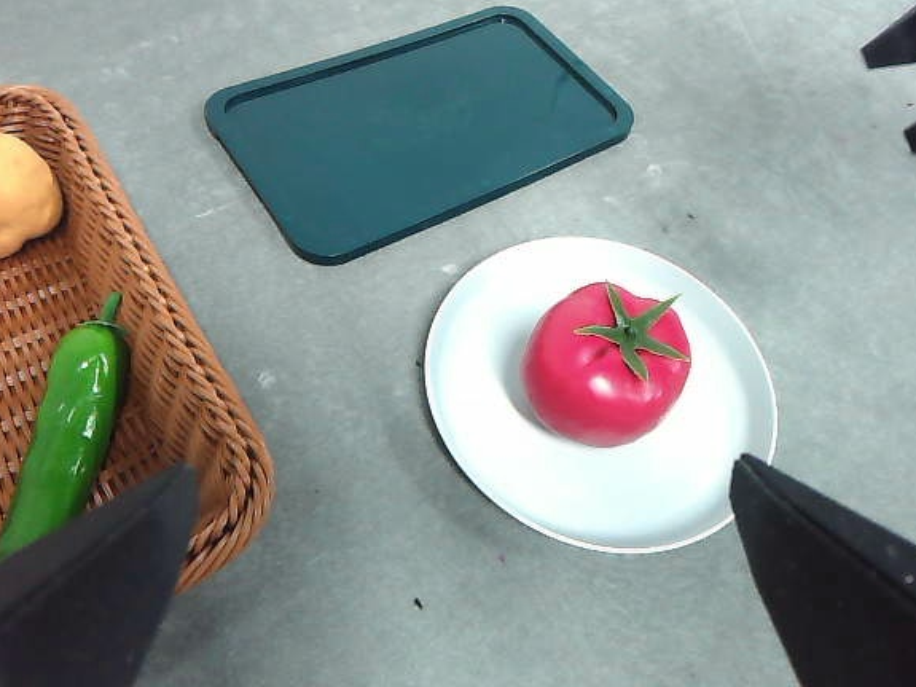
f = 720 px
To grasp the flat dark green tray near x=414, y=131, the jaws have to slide left.
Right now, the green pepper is twenty-five centimetres from the gripper tips.
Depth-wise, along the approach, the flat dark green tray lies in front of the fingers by forty centimetres.
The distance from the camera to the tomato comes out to thirty-three centimetres.
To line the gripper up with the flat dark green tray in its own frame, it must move one centimetre up.
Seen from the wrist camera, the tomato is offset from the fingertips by six centimetres right.
